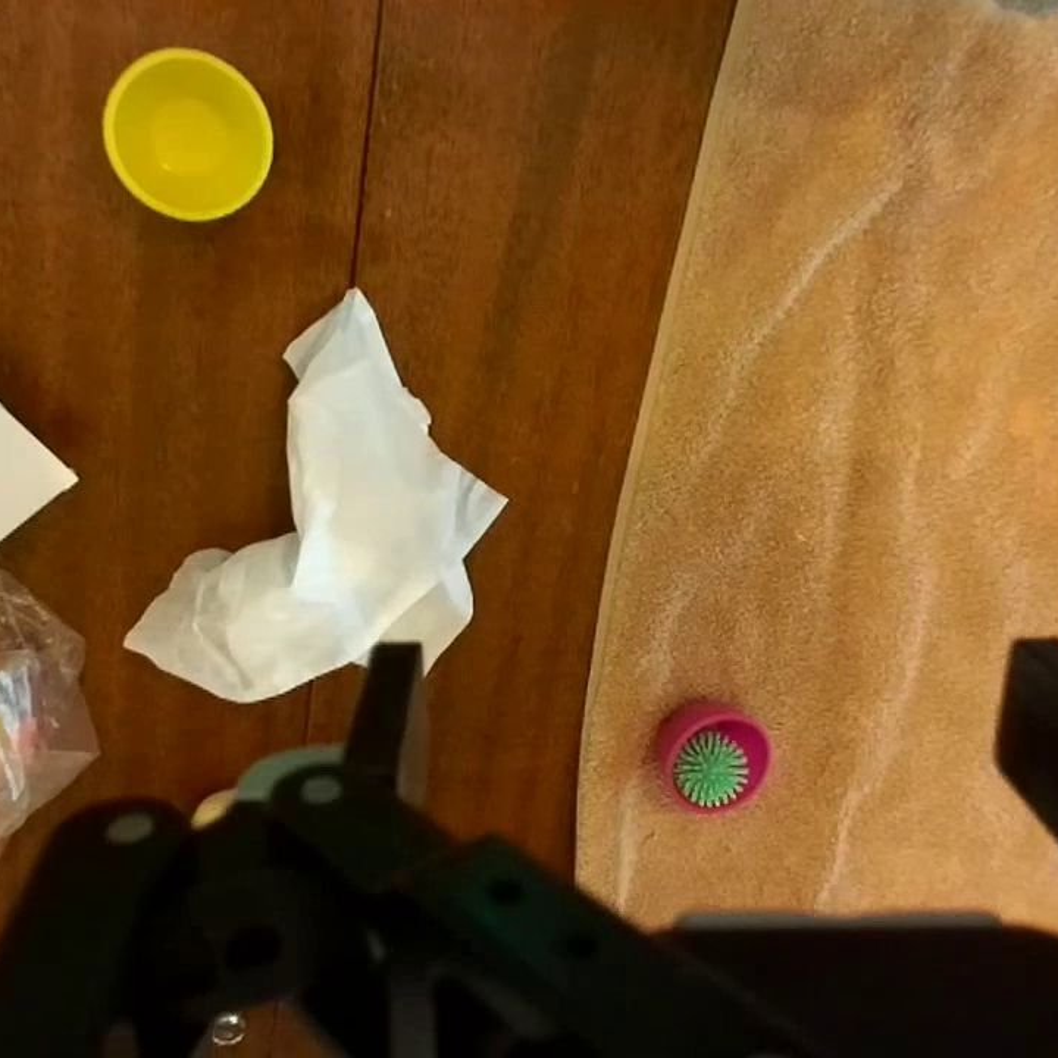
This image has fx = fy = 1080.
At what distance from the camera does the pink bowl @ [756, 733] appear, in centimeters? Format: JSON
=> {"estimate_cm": 55.6}
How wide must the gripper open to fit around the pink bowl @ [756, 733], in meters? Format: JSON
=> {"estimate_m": 0.062}
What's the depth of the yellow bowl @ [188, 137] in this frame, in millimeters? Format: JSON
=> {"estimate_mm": 424}
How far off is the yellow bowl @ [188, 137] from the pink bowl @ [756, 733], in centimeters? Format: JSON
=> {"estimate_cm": 38.5}
